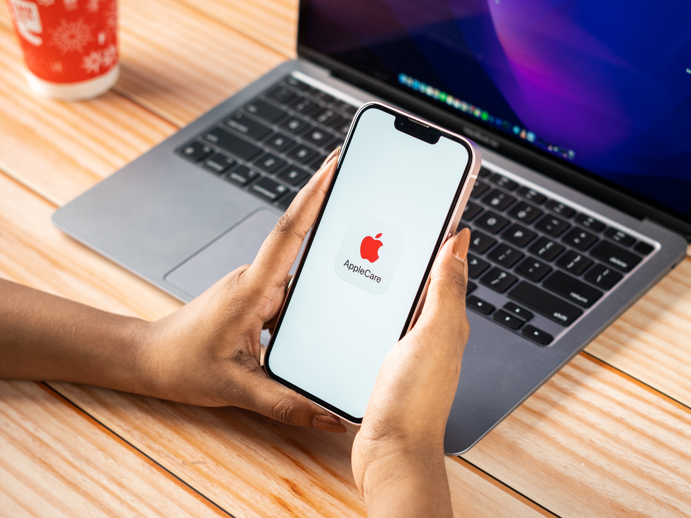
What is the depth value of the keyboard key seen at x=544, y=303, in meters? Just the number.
0.580
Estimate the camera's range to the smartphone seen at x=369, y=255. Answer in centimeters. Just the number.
50.2
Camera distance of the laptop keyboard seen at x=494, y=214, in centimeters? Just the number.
63.3
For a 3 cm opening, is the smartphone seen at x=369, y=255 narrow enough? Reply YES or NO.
NO
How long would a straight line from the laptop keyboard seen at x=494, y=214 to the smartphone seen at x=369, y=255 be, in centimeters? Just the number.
15.5
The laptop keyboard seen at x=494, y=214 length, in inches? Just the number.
10.1
